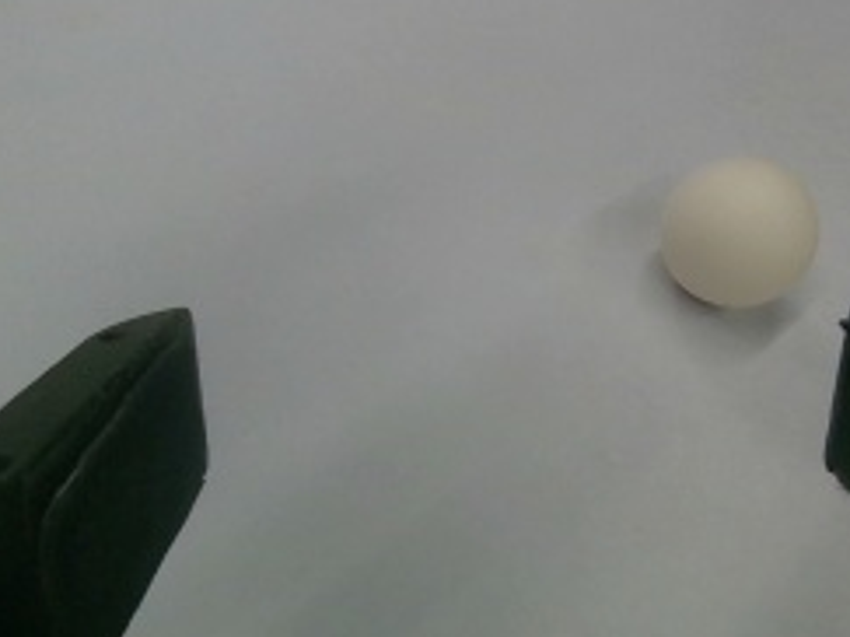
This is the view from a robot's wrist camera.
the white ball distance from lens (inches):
7.4
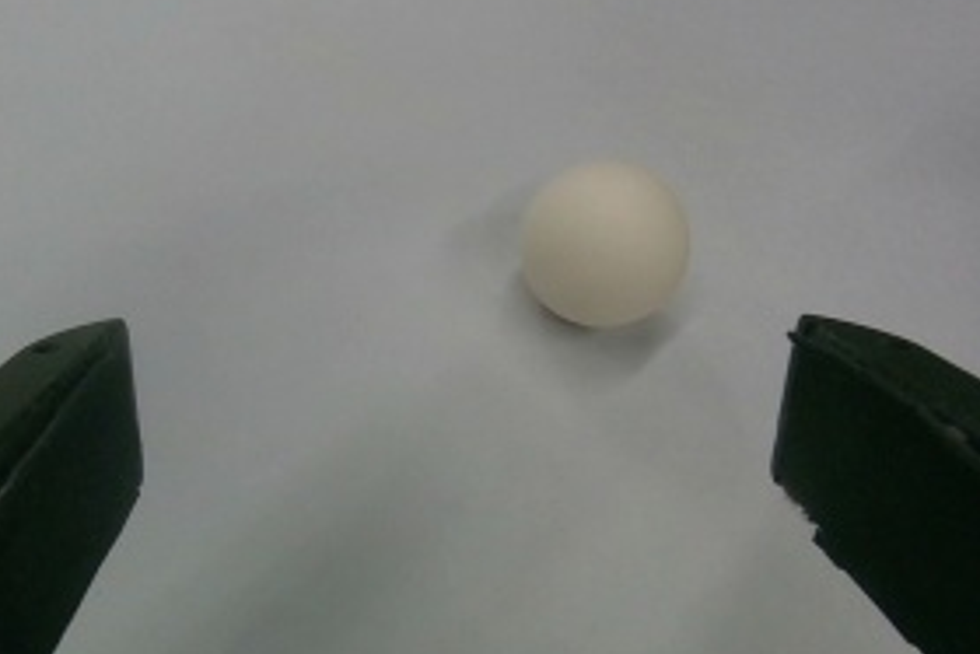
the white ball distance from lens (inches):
6.7
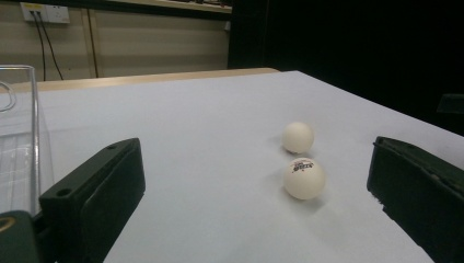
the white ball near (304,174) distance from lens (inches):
8.5
